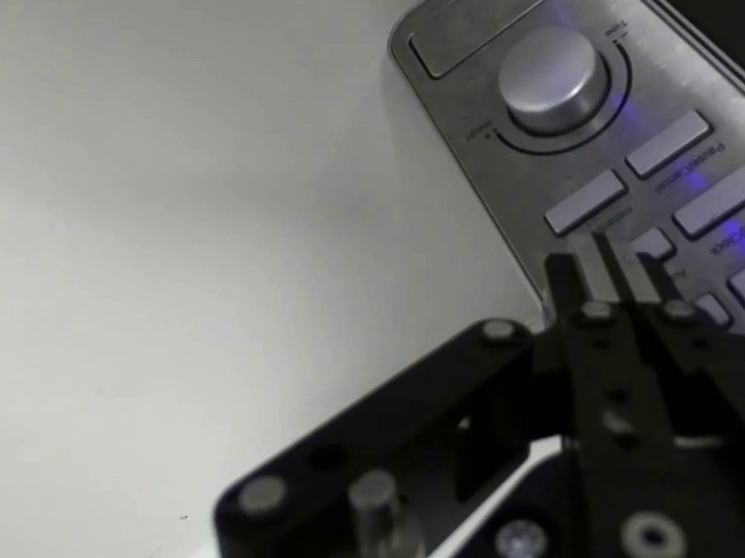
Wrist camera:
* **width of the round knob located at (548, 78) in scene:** 31 mm.
